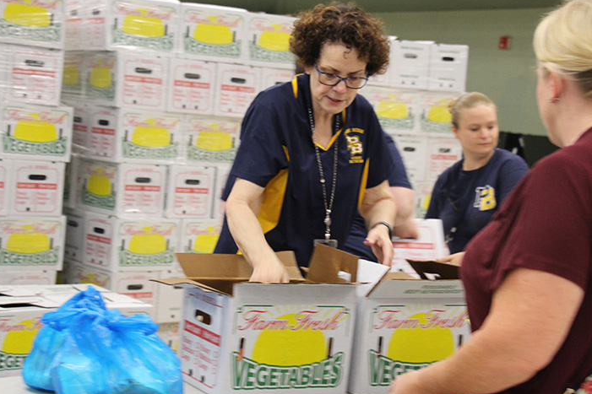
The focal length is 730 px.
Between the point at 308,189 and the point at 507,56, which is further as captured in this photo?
the point at 507,56

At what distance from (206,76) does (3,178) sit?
1410 millimetres

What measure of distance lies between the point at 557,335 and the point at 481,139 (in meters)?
2.45

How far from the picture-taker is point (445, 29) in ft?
29.2

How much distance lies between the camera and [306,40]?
216cm

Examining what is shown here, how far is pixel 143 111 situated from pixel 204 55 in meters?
0.55

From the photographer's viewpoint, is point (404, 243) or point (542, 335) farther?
point (404, 243)

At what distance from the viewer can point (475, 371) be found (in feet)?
3.60

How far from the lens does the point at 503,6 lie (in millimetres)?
8219

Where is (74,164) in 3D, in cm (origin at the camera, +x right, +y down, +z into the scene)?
(-156, -23, 512)

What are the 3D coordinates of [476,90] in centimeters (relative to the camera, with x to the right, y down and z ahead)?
(216, -127, 864)

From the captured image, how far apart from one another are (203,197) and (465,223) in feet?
6.69

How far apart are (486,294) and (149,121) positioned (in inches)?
148

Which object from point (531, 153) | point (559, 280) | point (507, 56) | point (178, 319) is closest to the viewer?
point (559, 280)

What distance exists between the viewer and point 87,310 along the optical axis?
1615mm

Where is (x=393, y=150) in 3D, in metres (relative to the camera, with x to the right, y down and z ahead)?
(0.44, -0.21, 3.28)

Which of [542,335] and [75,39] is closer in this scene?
[542,335]

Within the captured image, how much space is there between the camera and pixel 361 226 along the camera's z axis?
306cm

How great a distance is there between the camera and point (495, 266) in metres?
1.13

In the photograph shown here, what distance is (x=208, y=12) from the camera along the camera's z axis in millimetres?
4736

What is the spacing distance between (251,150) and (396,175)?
4.38ft

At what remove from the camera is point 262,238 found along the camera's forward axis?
1881 mm

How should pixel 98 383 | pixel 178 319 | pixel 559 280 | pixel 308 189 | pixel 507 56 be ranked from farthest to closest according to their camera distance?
pixel 507 56 → pixel 178 319 → pixel 308 189 → pixel 98 383 → pixel 559 280
